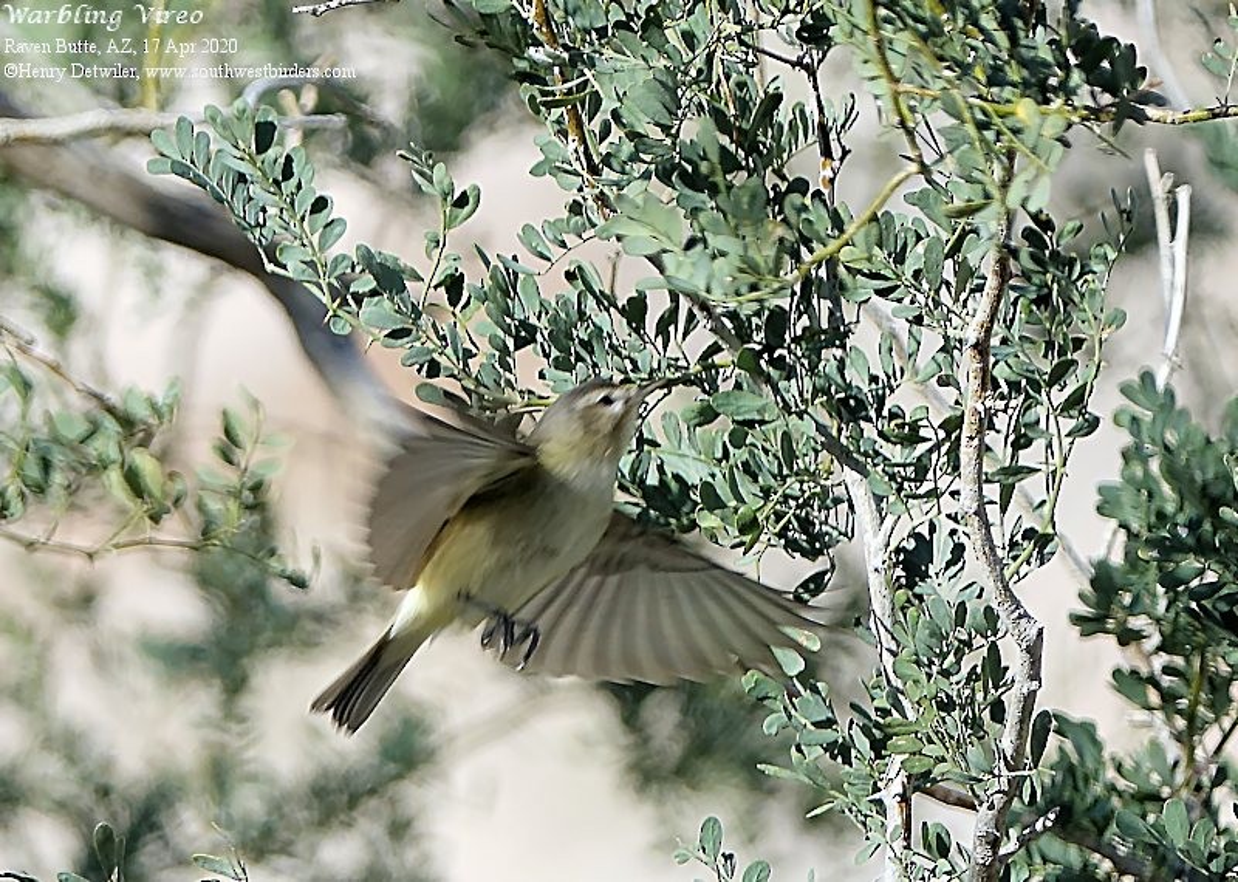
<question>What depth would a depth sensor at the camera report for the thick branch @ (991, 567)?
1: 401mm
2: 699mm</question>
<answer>2: 699mm</answer>
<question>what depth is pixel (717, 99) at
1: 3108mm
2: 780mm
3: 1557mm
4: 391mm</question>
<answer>2: 780mm</answer>
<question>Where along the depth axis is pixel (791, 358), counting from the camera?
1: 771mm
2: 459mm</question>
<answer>1: 771mm</answer>
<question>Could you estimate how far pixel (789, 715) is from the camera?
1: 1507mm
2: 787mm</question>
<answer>2: 787mm</answer>
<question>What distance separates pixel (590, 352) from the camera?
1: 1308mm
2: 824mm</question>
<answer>2: 824mm</answer>
